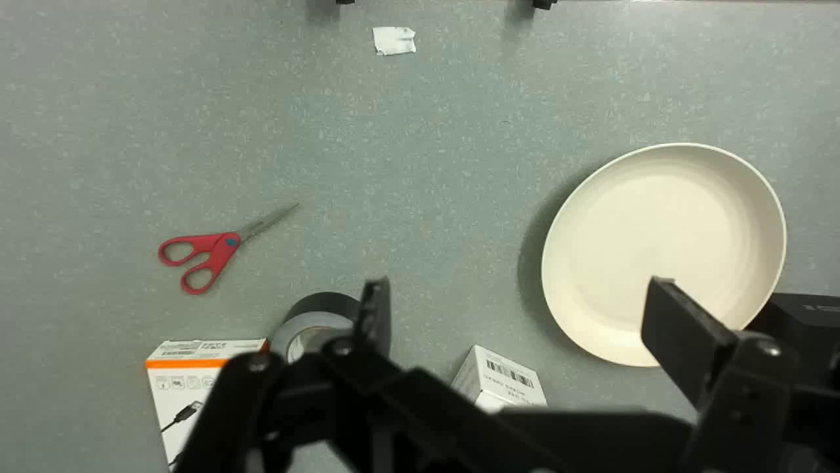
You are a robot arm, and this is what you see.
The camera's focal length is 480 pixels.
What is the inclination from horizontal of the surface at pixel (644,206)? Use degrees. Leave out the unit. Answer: 3
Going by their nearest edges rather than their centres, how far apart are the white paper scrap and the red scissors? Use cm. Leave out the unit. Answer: 18
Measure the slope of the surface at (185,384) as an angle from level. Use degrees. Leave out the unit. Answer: 1
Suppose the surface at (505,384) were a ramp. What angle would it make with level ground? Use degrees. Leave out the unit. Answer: 89
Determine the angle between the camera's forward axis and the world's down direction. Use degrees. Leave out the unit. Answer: 19
